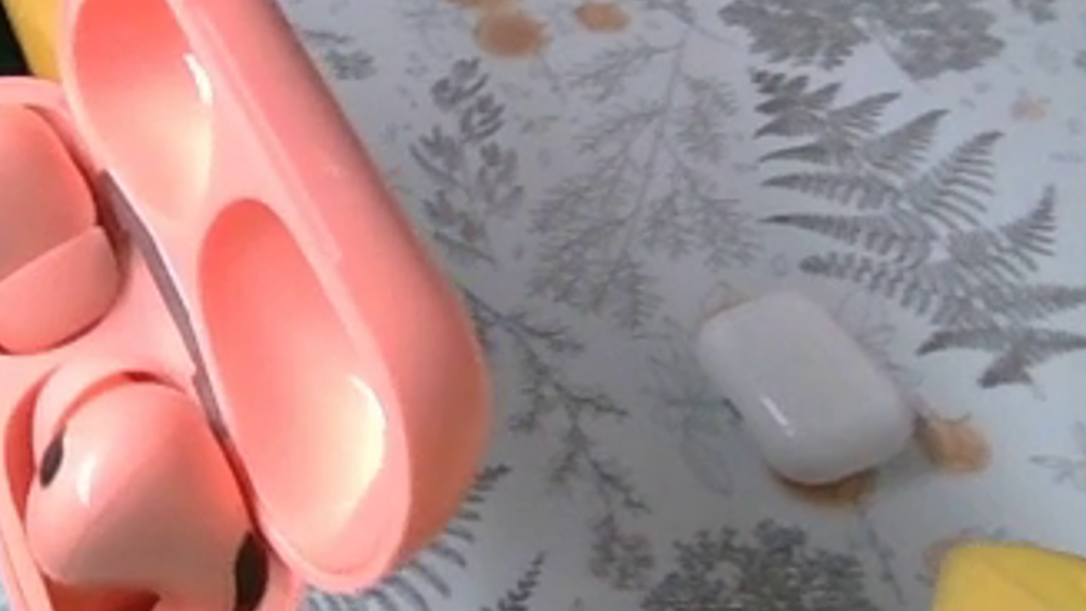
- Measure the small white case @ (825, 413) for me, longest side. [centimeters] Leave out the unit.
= 5.7
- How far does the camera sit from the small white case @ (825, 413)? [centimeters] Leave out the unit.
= 35.5
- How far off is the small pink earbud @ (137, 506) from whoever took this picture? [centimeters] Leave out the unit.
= 8.8
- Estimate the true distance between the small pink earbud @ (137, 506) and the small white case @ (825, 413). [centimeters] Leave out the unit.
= 30.8
